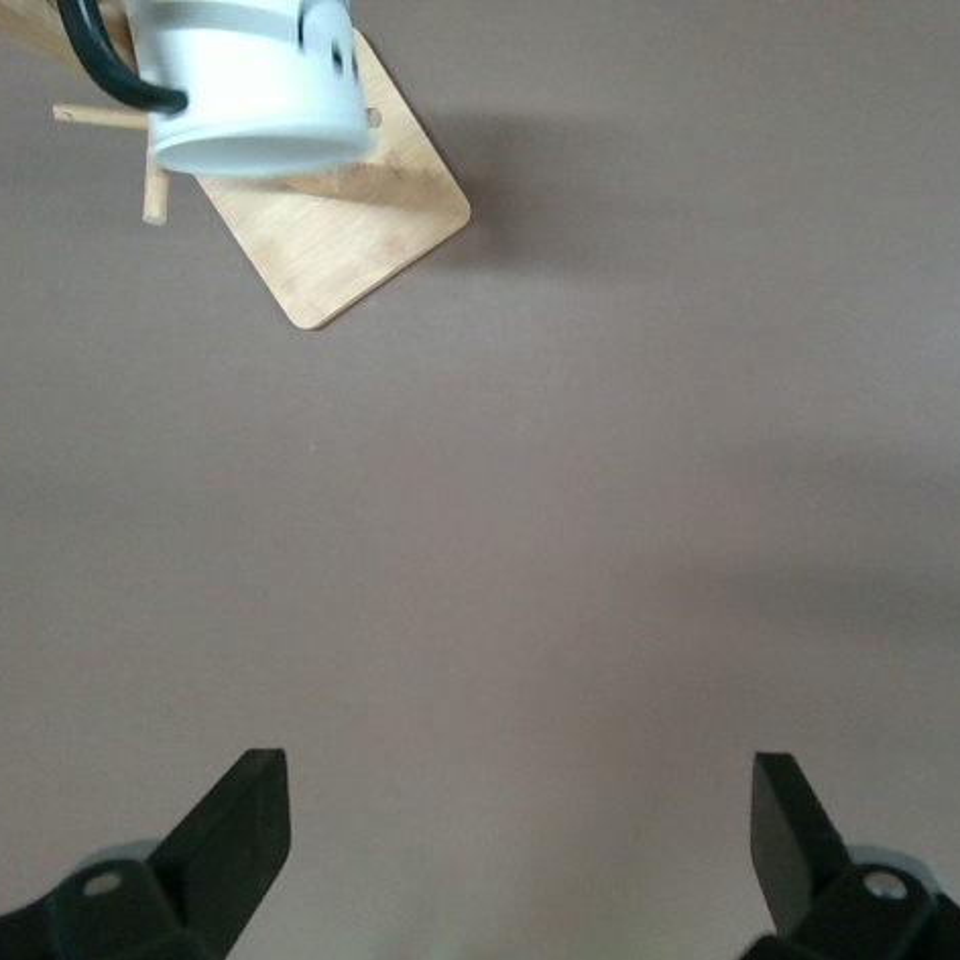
[request] Does the cup located at column 245, row 86 lie closer than 10 cm to the tips of the claw?
(A) No
(B) Yes
[reply] A
